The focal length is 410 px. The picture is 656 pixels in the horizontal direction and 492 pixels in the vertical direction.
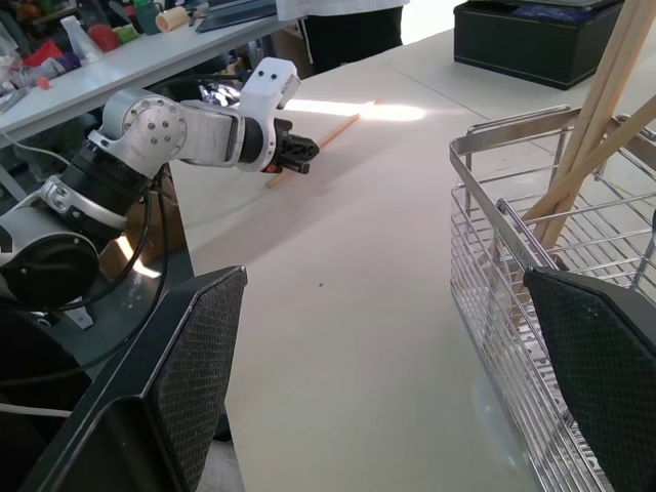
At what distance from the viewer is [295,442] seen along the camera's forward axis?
0.267 m

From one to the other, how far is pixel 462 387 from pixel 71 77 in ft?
4.461

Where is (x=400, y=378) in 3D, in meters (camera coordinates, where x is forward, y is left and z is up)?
(0.285, -0.054, -0.094)

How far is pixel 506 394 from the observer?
0.805 feet

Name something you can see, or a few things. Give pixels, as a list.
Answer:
- white bench (114, 62)
- person (354, 25)

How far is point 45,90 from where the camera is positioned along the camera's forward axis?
3.696 feet

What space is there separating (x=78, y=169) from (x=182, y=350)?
12.78 inches

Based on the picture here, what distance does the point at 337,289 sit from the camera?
1.172ft

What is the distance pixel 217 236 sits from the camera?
1.469 feet

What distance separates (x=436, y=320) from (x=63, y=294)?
29.6 centimetres

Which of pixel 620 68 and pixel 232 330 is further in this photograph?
pixel 620 68

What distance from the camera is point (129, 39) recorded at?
1369mm

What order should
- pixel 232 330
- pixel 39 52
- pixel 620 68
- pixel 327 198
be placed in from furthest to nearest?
pixel 39 52 > pixel 327 198 > pixel 620 68 > pixel 232 330

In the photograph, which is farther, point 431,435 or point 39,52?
point 39,52

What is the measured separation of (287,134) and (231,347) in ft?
1.313

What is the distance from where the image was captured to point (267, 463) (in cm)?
26.0

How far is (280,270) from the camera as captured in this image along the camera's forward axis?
389 mm

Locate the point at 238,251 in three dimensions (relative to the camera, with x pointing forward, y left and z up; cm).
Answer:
(42.1, 8.9, -0.7)
